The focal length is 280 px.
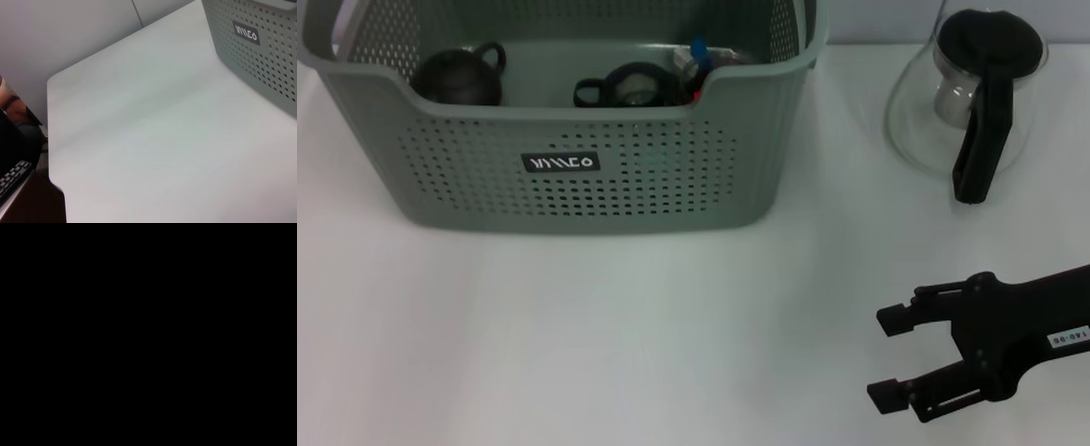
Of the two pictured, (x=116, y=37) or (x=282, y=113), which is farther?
(x=116, y=37)

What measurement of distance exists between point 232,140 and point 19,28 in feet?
1.89

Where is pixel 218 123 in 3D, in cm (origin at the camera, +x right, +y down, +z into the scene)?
(9.5, 1.4, 39.9)

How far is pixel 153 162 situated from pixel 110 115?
16.1cm

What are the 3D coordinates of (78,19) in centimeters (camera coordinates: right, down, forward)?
(-18.3, -23.5, 71.0)

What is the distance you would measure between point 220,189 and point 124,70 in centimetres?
37.6

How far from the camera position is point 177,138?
0.41 meters

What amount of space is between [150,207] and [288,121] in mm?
201

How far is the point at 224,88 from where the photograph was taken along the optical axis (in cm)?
44.8

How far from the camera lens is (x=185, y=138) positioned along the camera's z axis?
0.40 m

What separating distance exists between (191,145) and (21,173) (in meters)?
0.62

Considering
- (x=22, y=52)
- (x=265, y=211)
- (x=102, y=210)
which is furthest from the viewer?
(x=22, y=52)

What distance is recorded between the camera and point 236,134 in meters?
0.37

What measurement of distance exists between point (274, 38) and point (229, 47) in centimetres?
12.4

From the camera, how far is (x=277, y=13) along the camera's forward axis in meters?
0.27

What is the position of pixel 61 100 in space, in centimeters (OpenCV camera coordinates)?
(-20.0, -2.8, 63.1)

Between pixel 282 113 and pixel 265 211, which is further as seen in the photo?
pixel 282 113

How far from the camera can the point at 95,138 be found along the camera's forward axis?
0.48 m

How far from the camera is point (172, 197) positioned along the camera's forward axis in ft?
1.11

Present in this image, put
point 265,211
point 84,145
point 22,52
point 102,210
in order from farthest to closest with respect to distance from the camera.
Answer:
point 22,52
point 84,145
point 102,210
point 265,211

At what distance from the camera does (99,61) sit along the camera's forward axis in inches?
27.78

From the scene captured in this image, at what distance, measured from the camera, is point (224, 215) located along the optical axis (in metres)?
0.30

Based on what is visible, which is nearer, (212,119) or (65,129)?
(212,119)
